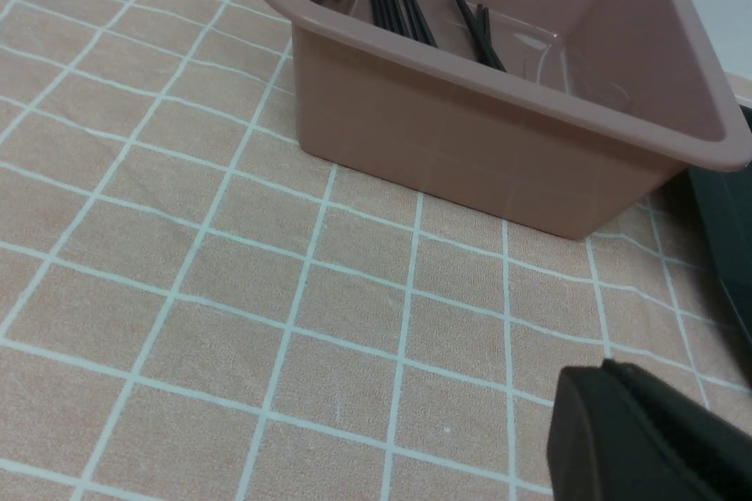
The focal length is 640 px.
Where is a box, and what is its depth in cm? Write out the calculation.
Pixel: (461, 148)
Edge pixels: (295, 115), (743, 115)
Size in pixels = 743 − 295 = 448 px
Physical size ≈ 21.1 cm
Depth = focal length × physical size ÷ size in pixels = 640 × 21.1 ÷ 448 = 30.1 cm
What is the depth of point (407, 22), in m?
0.455
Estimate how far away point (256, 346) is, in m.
0.249
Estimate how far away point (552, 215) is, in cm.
32.8
